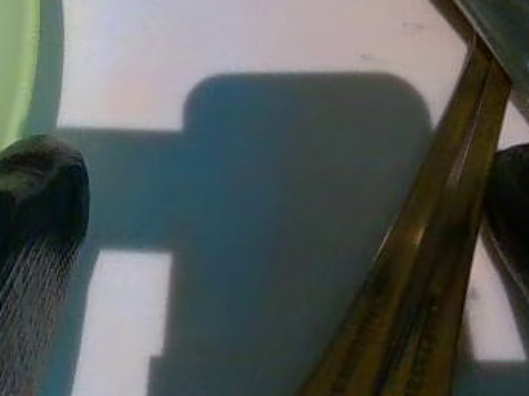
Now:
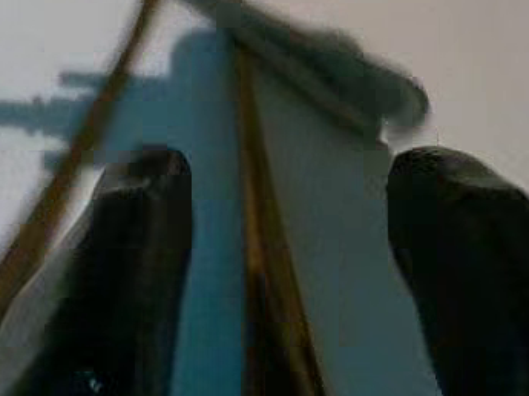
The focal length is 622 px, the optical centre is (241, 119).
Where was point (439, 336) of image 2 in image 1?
on the gripper
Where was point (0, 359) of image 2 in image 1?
on the gripper
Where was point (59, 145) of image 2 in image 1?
out of view
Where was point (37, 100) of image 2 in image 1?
out of view
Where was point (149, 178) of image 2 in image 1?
on the gripper
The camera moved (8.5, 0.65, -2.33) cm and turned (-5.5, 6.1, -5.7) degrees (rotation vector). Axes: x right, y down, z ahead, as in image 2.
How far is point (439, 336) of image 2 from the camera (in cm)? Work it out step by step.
Match in image 1: it moves with the camera, so can't triangulate
Depth by eye ≈ 8.2 cm
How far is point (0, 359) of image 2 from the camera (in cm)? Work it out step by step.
Match in image 1: it moves with the camera, so can't triangulate
Depth by eye ≈ 6.2 cm
